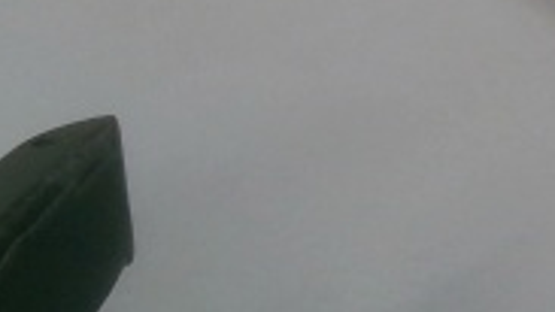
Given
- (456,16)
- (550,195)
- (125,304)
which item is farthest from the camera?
(456,16)

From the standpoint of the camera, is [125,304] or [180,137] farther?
[180,137]

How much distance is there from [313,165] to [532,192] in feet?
0.212

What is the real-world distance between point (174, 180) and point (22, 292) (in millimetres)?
119

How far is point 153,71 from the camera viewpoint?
21.6 centimetres

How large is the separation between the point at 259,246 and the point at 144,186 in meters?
0.037

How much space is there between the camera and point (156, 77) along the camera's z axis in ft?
0.705

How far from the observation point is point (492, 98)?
0.694 ft

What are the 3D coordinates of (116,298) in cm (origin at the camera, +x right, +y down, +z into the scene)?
(-3.7, 3.3, 16.5)

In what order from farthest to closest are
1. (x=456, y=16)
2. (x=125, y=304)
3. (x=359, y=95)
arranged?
(x=456, y=16), (x=359, y=95), (x=125, y=304)

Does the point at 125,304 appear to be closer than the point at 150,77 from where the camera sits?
Yes

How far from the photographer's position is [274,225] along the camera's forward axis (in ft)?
0.587

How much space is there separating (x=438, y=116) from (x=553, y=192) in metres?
0.043

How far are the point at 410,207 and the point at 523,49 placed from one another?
86 millimetres

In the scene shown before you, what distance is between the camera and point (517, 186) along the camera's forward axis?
0.188 meters

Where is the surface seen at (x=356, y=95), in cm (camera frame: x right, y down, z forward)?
(2.6, -2.0, 21.2)

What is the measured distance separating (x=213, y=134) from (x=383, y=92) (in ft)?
0.186

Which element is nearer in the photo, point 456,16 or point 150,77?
point 150,77

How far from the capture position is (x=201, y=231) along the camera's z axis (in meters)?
0.178

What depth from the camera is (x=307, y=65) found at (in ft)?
0.723

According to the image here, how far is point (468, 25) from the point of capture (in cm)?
23.7

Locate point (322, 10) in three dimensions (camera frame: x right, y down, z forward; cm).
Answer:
(1.7, -5.4, 23.9)

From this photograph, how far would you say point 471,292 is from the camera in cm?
16.6
